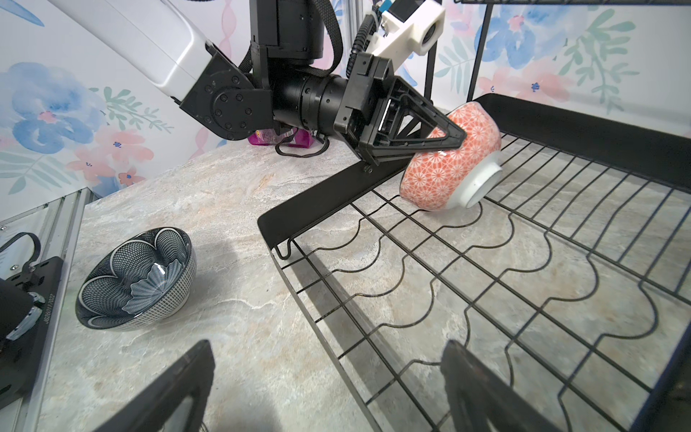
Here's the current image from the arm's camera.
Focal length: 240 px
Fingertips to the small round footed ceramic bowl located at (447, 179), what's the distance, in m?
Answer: 0.192 m.
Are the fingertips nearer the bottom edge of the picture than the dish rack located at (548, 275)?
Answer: Yes.
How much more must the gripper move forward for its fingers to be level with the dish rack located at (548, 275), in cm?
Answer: 12.9 cm.
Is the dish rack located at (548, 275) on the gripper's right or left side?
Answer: Right.
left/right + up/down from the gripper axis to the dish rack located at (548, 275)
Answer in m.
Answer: Right 0.214 m and down 0.068 m.
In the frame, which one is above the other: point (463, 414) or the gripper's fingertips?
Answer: The gripper's fingertips.
